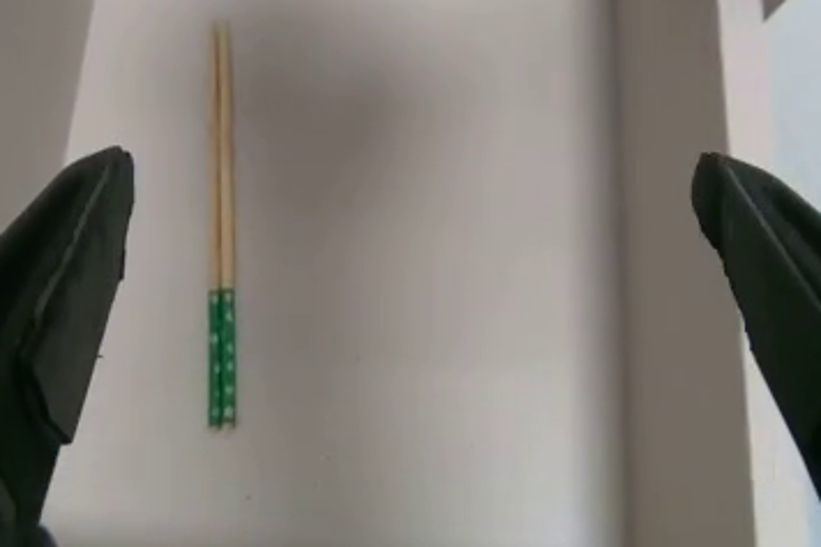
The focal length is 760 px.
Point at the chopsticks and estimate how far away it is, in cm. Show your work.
Pixel: (220, 229)
Endpoints: (222, 24), (222, 428)
Size in the image = 428 − 24 = 404 px
Real size ≈ 21.9 cm
Depth = focal length × real size ÷ size in the image = 760 × 21.9 ÷ 404 = 41.2 cm
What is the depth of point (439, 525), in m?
0.372
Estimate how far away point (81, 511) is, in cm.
38.6
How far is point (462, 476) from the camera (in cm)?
37.4
